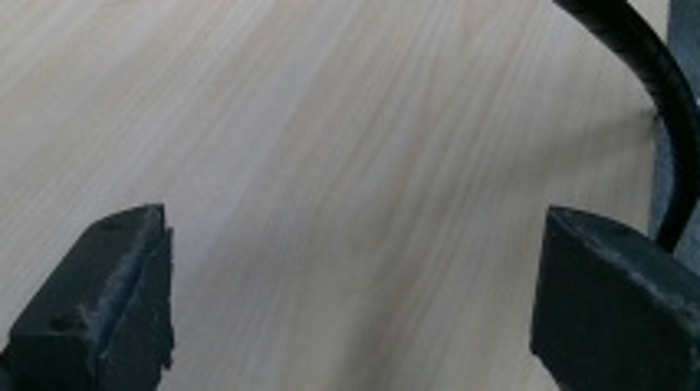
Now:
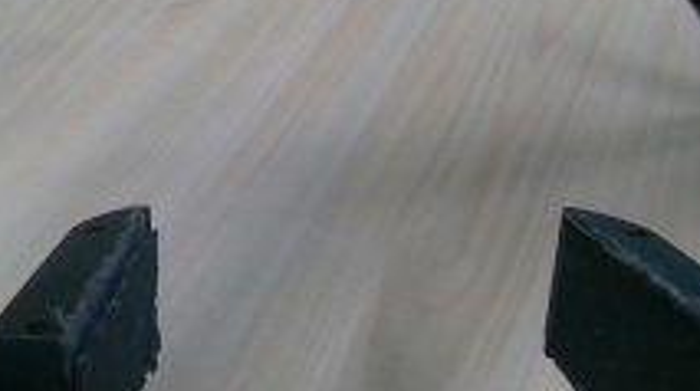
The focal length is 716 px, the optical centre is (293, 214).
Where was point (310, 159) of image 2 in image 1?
[237, 150]
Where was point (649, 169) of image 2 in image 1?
[569, 149]
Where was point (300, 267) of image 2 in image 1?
[224, 255]
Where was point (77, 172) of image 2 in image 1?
[4, 170]
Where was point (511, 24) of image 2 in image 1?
[439, 14]
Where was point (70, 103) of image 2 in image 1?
out of view
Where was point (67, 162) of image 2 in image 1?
out of view
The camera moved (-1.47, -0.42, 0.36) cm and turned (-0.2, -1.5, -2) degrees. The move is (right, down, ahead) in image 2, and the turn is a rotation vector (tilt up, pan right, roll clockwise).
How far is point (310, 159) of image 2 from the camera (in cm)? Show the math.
In image 1: (237, 150)
Lens distortion: small
Corrected for the turn = (237, 150) rotated by (0.2, 1.5, 2) degrees = (258, 146)
Disparity in x = 258 - 310 = -52 px
Pixels from centre = 258 - 293 = -35 px
Depth = (focal length * move right - pixels from centre * move ahead) / disparity = (716 * (-1.47) - (-35) * 0.36) / (-52) = (-1052.52 - (-12.6)) / (-52) = -1039.92 / (-52) = 20.0 cm
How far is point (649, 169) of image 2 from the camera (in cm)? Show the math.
In image 1: (569, 149)
Lens distortion: small
Corrected for the turn = (569, 149) rotated by (0.2, 1.5, 2) degrees = (593, 156)
Disparity in x = 593 - 649 = -56 px
Pixels from centre = 593 - 293 = 300 px
Depth = (focal length * move right - pixels from centre * move ahead) / disparity = (716 * (-1.47) - 300 * 0.36) / (-56) = (-1052.52 - 108) / (-56) = -1160.52 / (-56) = 20.7 cm
